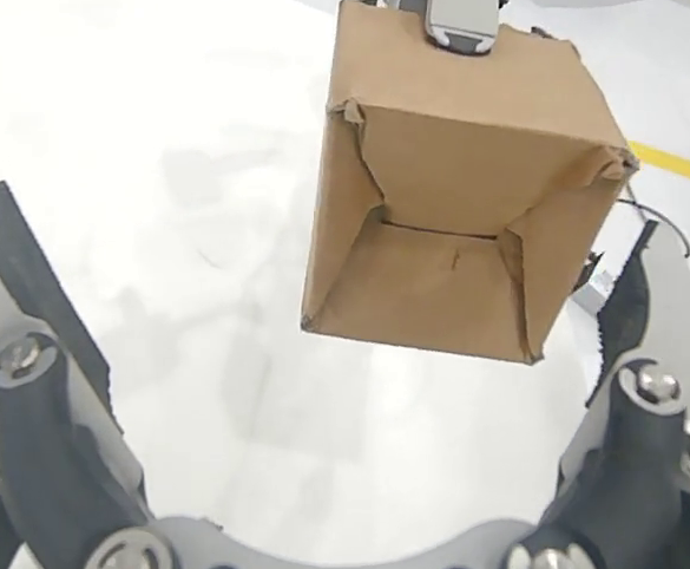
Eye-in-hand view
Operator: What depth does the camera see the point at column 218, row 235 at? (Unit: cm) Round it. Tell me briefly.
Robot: The point at column 218, row 235 lies at roughly 39 cm from the camera.
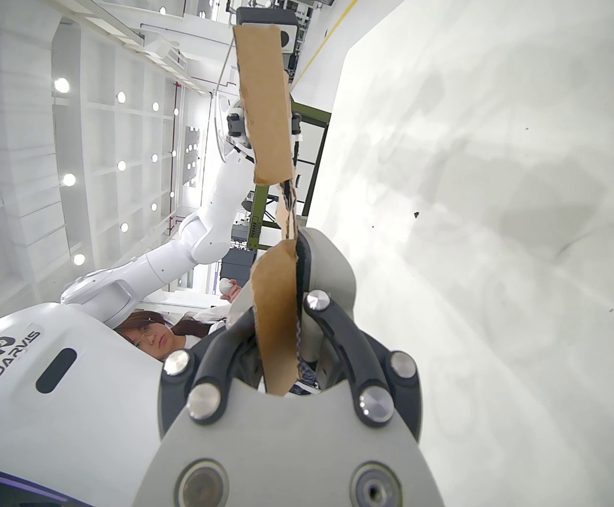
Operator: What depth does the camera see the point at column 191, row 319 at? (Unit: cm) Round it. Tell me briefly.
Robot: The point at column 191, row 319 lies at roughly 86 cm from the camera.
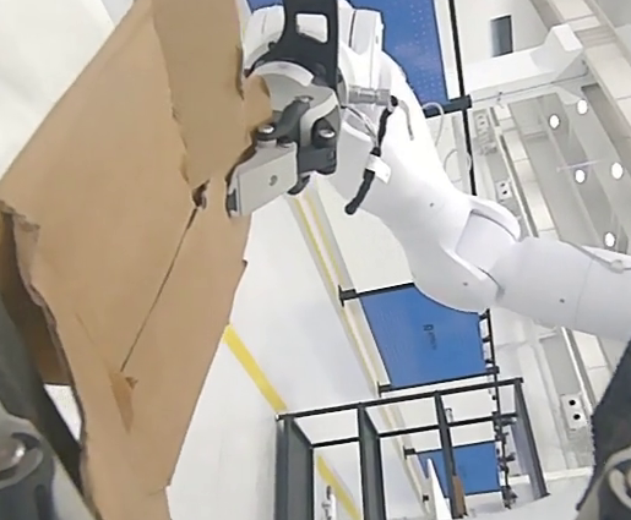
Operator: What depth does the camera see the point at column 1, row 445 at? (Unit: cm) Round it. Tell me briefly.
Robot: The point at column 1, row 445 lies at roughly 8 cm from the camera.
